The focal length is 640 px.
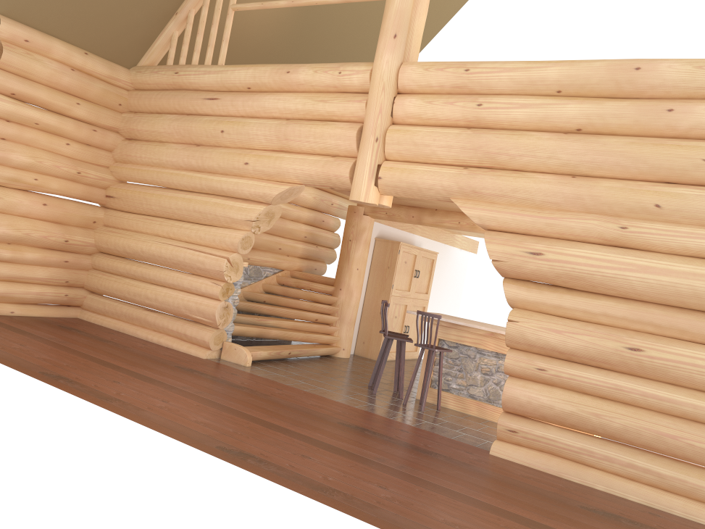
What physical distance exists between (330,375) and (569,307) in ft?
14.3

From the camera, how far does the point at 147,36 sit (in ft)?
35.7

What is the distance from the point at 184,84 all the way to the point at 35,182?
281 centimetres

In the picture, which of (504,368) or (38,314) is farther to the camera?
(38,314)

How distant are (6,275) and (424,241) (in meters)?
8.64

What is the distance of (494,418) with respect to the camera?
29.1 feet

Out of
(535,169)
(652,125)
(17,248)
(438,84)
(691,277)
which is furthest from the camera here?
(17,248)

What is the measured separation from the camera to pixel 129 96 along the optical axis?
36.6ft

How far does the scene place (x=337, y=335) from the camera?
12249 mm

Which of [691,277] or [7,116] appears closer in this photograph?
[691,277]

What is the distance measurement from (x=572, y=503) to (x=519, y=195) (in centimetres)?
330

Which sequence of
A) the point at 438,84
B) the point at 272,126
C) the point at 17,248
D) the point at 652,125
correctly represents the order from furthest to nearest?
the point at 17,248 > the point at 272,126 > the point at 438,84 > the point at 652,125

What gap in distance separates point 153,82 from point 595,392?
27.7ft

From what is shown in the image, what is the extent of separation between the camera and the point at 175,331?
9.91 metres

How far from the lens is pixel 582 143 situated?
6.97 metres

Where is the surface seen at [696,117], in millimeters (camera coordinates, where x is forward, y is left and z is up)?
(6459, -3462, 1483)

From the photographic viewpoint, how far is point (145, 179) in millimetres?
10731

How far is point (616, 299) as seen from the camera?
6749 mm

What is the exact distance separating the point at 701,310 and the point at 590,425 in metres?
1.59

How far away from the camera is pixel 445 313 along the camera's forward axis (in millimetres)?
16592

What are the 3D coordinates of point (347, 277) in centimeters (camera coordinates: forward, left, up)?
(1228, 10, -26)

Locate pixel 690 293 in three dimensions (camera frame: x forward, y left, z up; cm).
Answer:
(624, -329, -29)

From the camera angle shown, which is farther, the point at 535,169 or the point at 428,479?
the point at 535,169
